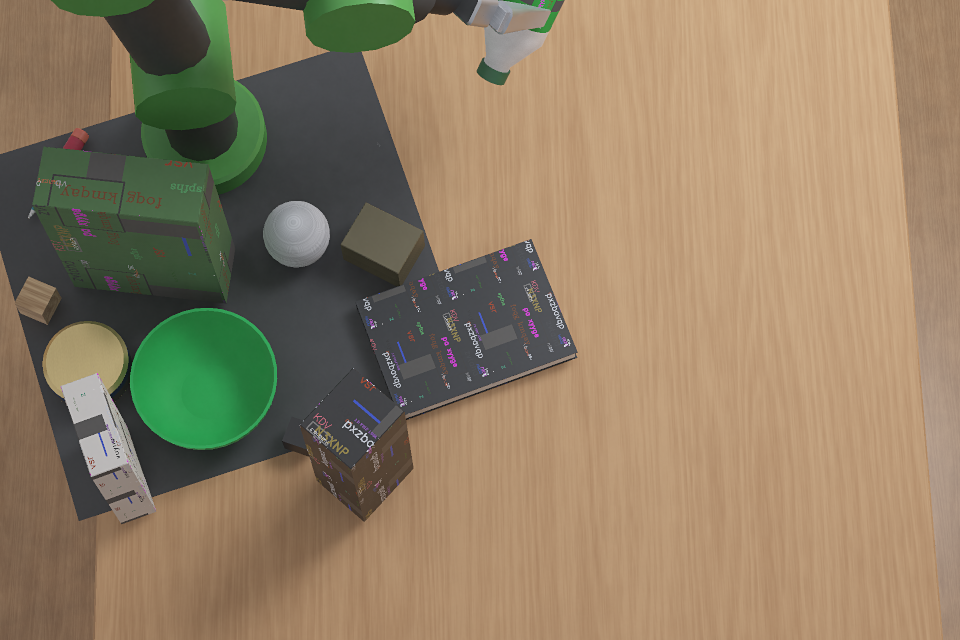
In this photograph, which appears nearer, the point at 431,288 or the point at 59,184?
the point at 59,184

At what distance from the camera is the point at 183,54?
2.222 m

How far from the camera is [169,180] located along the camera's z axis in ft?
7.327

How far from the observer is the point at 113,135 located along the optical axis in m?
2.494

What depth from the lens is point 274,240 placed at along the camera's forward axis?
2.395m

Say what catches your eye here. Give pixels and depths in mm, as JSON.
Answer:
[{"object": "cube", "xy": [38, 300], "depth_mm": 2404}, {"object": "ball", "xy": [296, 234], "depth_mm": 2387}]

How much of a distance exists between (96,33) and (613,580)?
1.409 meters

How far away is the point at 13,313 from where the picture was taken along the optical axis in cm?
325.7

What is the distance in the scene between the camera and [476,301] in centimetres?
241.0

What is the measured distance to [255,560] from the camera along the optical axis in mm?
2348

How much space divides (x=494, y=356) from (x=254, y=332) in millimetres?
238

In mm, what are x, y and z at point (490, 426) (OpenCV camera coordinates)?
(10, 105, 2387)

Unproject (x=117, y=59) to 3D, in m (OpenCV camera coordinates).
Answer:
(-0.379, -0.272, 2.523)

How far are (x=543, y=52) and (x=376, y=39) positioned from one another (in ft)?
1.348

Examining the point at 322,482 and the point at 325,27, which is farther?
the point at 322,482

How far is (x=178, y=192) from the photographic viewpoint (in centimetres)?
222.9

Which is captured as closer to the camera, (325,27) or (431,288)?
(325,27)

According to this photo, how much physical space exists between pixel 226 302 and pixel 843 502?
64.6cm
